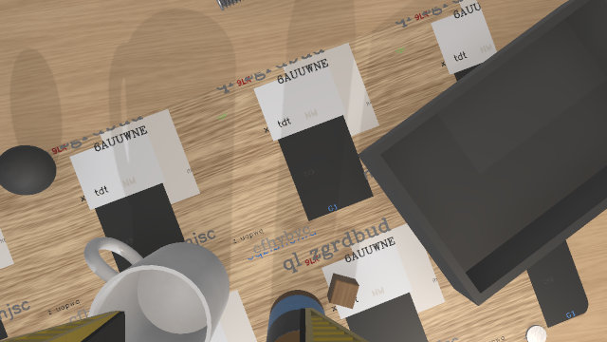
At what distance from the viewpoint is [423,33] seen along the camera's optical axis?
14.16 inches

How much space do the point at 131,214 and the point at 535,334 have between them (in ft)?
1.307

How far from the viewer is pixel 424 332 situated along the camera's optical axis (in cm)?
36.1

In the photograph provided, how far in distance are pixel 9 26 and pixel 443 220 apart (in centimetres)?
43.8

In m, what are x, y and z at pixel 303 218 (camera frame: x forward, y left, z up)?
(0.356, 0.000, -0.045)

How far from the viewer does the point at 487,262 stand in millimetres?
349

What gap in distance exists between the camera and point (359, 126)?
358 millimetres

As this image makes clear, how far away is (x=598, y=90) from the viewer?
364 mm

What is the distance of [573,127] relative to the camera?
0.363 metres

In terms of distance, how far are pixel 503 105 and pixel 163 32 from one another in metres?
0.326

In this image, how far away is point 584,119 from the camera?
363mm

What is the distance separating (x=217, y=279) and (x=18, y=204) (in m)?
0.199

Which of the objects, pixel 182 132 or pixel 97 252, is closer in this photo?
pixel 97 252

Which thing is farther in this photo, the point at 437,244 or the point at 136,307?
the point at 136,307

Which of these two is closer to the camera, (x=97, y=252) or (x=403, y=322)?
(x=97, y=252)

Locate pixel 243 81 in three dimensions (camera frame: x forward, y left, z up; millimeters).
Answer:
(353, 56, 83)

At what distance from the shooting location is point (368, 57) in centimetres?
35.8
